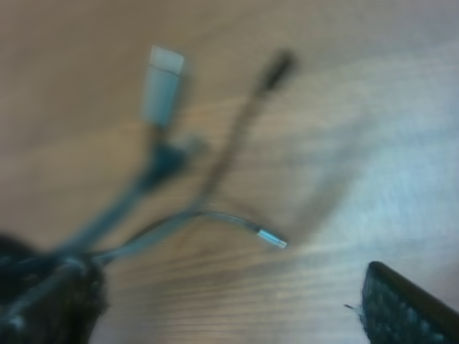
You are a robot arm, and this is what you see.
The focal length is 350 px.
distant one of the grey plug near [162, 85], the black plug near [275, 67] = the grey plug
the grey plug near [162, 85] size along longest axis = 97 millimeters
